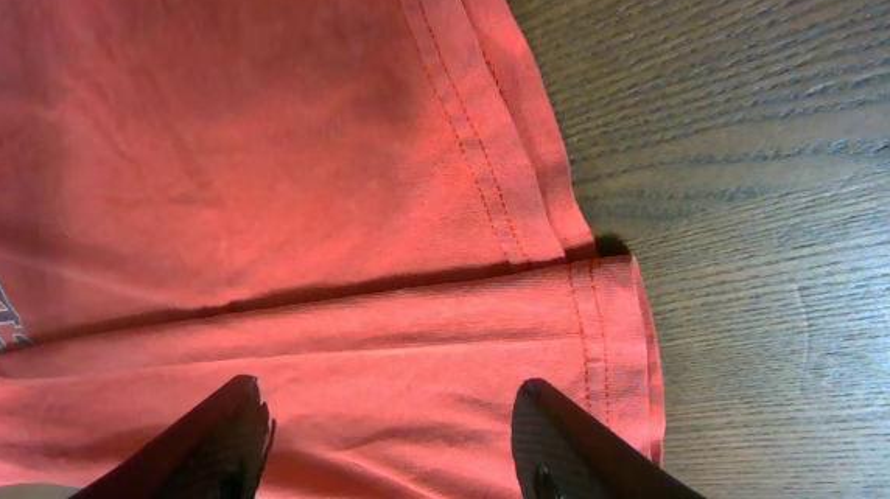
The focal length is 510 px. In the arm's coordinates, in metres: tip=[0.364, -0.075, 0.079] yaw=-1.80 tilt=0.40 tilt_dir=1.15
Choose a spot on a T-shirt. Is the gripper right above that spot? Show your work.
T-shirt: pixel (234, 181)
Spot straight below the gripper: (488, 238)
Error right in the image: about -0.105 m
Error up in the image: about 0.008 m
Image right, in the arm's axes = (cos(yaw), sin(yaw)) = (cos(-1.80), sin(-1.80)) = (-0.227, -0.974)
Image up, in the arm's axes = (-sin(yaw), cos(yaw)) = (0.974, -0.227)
Move = error right * image right + error up * image up = -0.105 * (-0.227, -0.974) + 0.008 * (0.974, -0.227) = (0.032, 0.100) m
Goal = tip + move = (0.364, -0.075) + (0.032, 0.100) = (0.396, 0.025) m
Distance to move = sqrt(0.032^2 + 0.100^2) = 0.105 m
Lined up (within 0.02 m)? 0.105 >= 0.02, so no
